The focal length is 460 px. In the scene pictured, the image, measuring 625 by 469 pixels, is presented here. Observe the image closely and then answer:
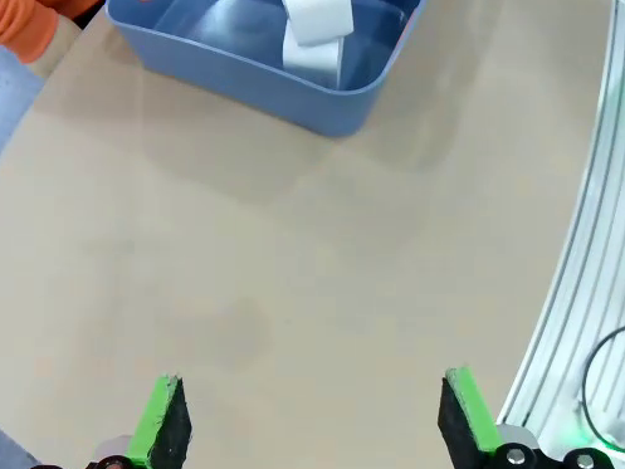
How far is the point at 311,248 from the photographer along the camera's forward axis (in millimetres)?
409

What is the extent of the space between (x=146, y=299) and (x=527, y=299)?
0.356 meters

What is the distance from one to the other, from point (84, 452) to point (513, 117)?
548 mm

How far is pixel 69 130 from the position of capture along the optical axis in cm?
43.9

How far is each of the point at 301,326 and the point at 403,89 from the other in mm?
257

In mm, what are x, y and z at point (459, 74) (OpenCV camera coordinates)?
(157, -173, 455)

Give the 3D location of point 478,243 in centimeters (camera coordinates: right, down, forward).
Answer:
(15.6, 0.7, 41.1)

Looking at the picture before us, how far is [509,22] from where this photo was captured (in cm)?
47.6

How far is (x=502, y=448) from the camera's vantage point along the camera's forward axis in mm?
91

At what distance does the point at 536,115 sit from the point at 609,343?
0.340 metres

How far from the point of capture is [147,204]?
16.47 inches

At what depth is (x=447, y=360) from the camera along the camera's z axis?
0.384 metres

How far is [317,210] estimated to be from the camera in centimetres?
41.7

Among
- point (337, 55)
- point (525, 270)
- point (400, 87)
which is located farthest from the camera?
point (400, 87)

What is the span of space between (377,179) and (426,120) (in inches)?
3.32

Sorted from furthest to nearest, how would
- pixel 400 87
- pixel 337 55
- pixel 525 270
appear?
pixel 400 87 > pixel 525 270 > pixel 337 55

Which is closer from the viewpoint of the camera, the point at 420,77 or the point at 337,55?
the point at 337,55

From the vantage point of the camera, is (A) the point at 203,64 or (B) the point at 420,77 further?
(B) the point at 420,77

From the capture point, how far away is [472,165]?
0.430m

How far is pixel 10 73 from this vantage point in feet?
4.783

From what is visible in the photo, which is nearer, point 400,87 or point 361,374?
point 361,374

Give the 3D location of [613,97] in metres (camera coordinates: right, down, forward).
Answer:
(0.499, -0.237, 0.624)
